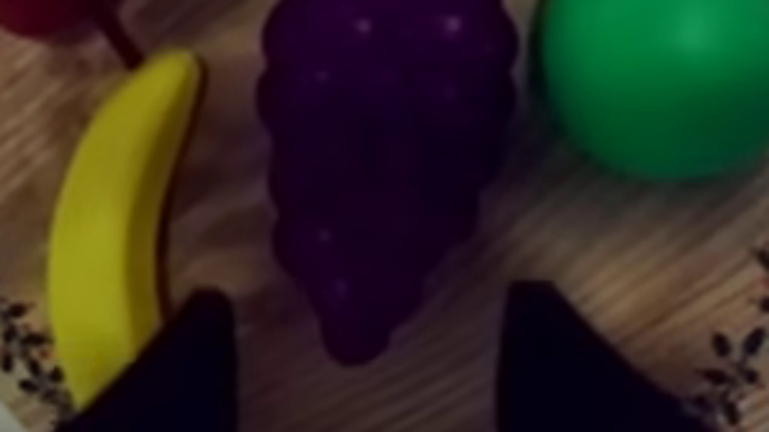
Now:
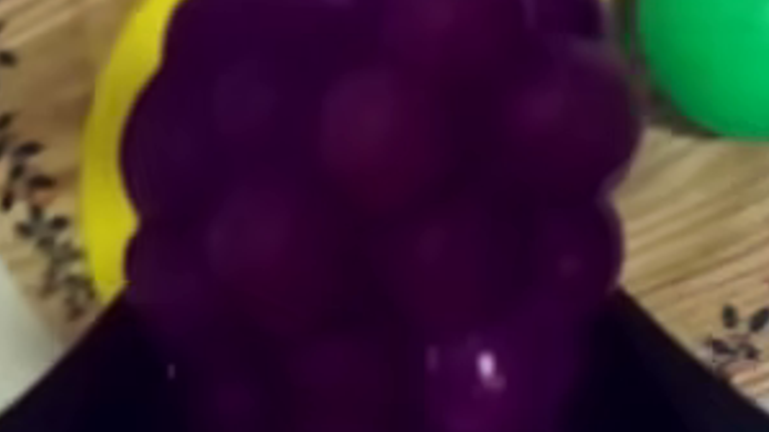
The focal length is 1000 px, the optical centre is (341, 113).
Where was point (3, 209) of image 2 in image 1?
[6, 369]
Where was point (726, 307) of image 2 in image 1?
[715, 336]
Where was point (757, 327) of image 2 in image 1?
[752, 351]
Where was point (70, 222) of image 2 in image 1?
[63, 372]
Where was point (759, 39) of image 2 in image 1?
[661, 78]
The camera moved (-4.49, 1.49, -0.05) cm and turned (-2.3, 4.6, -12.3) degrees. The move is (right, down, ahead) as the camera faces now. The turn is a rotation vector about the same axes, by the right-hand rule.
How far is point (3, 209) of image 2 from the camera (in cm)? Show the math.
Match in image 1: (6, 369)
Lens distortion: too large to triangulate
Depth ~ 32.0 cm
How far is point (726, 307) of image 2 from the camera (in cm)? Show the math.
Match in image 1: (715, 336)
Lens distortion: too large to triangulate
Depth ~ 28.9 cm
